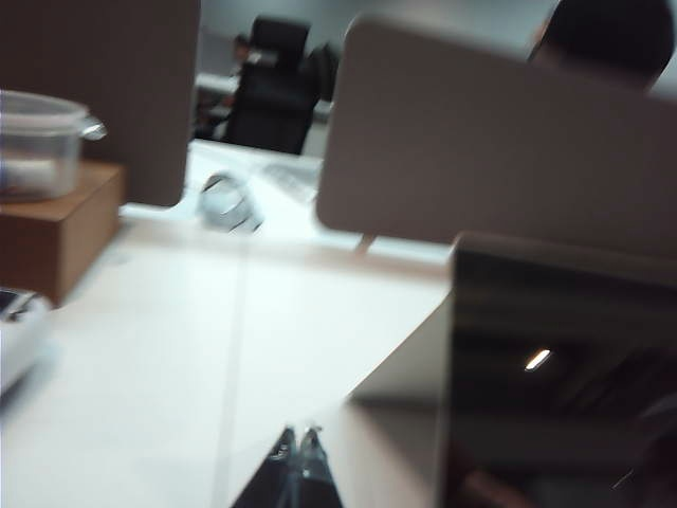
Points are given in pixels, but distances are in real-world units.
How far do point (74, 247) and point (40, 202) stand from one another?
5.2 cm

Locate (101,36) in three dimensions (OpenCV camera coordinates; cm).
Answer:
(-31.6, -28.1, 61.9)

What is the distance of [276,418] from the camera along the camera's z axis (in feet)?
1.295

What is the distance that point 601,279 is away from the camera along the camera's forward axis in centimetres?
27.4

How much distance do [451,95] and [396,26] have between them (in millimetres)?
130

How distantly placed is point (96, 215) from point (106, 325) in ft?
0.536

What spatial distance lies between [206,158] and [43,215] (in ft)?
2.743

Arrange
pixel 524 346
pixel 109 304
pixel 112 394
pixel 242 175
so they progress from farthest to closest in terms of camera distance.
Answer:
pixel 242 175, pixel 109 304, pixel 112 394, pixel 524 346

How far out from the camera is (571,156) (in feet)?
2.649

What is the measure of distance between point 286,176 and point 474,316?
41.75 inches

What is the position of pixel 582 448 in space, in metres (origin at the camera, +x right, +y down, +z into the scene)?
(0.136, 0.112, 0.280)

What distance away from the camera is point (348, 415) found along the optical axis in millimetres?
418

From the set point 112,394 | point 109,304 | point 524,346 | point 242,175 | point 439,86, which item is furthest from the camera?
point 242,175

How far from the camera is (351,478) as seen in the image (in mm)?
353

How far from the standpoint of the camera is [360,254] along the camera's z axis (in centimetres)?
81.7

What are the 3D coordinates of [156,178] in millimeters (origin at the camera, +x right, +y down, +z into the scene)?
(-281, -113, 708)

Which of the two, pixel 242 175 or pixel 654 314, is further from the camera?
pixel 242 175

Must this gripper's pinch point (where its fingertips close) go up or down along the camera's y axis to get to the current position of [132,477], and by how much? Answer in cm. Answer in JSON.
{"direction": "down", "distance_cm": 10.6}

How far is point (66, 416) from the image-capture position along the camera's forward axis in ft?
1.137

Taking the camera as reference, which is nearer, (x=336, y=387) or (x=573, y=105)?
(x=336, y=387)

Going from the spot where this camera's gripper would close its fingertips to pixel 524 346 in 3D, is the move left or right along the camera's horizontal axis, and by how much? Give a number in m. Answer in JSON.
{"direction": "right", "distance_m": 0.109}

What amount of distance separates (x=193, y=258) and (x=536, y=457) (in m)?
0.504

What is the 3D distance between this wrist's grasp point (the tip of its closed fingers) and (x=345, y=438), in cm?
31.6

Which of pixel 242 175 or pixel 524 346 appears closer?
pixel 524 346

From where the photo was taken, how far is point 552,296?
270 millimetres

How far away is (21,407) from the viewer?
13.50 inches

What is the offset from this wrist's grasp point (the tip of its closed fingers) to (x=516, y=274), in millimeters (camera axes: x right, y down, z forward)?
(102, -27, 170)
